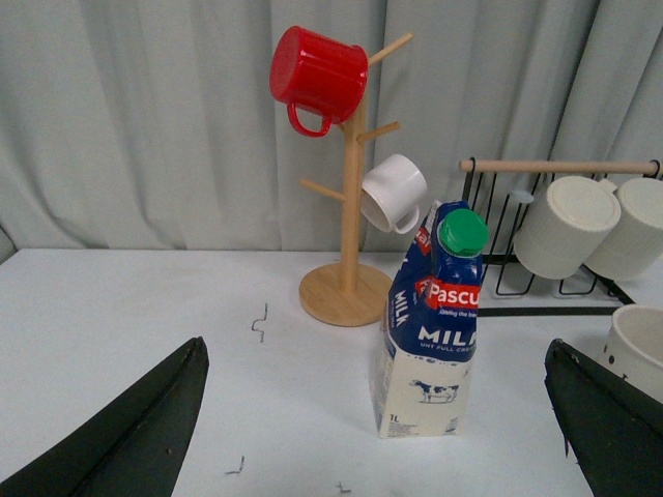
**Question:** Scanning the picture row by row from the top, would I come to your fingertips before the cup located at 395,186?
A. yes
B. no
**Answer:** B. no

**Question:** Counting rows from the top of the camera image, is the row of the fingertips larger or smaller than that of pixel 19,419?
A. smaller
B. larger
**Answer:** A. smaller

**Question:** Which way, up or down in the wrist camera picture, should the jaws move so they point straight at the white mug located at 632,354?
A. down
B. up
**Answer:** A. down

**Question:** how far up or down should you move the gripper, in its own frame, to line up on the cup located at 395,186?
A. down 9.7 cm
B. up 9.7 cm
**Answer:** A. down 9.7 cm

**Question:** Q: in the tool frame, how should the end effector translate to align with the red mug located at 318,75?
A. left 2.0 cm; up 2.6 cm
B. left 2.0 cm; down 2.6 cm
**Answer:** A. left 2.0 cm; up 2.6 cm

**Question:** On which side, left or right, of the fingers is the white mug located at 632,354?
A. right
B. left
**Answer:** A. right

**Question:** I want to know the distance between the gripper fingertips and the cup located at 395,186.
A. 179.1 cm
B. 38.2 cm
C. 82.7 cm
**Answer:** B. 38.2 cm

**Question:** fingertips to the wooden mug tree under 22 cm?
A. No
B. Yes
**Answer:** A. No

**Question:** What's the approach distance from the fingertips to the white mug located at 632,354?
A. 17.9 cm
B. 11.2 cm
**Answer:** A. 17.9 cm

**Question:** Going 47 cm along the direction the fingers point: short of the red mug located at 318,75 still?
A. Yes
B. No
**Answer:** B. No

